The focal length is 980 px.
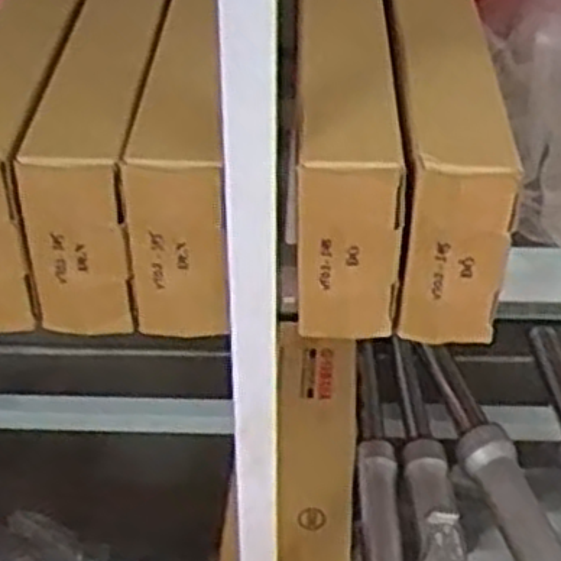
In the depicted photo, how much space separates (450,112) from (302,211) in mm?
91

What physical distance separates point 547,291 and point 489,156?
154 mm

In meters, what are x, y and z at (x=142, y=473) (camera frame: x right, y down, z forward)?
(-0.175, 0.245, 1.240)

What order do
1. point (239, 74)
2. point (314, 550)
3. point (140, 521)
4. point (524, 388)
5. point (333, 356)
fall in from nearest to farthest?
1. point (239, 74)
2. point (314, 550)
3. point (333, 356)
4. point (524, 388)
5. point (140, 521)

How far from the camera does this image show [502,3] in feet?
2.53

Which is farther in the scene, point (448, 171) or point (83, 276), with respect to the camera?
point (83, 276)

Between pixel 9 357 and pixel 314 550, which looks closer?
pixel 314 550

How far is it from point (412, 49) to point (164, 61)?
16.6 centimetres

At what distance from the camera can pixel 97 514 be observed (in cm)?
128.4

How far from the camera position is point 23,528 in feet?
3.93

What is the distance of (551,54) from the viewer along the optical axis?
1.884 ft

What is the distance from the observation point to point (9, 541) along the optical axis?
3.933ft

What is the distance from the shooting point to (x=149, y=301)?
54.0 cm

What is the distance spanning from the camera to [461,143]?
0.48 metres

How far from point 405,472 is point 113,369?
1.244 feet

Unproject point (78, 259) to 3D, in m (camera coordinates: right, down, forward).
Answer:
(-0.107, -0.011, 0.525)

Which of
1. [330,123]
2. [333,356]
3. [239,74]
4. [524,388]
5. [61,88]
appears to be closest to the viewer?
[239,74]

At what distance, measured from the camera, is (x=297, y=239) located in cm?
51.2

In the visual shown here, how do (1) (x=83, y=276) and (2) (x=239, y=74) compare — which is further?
(1) (x=83, y=276)

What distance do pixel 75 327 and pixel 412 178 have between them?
0.21 metres

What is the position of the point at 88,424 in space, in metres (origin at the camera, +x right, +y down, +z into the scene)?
(-0.196, 0.148, 1.005)

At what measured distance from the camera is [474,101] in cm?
50.8

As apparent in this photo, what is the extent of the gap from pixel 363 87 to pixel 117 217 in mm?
149
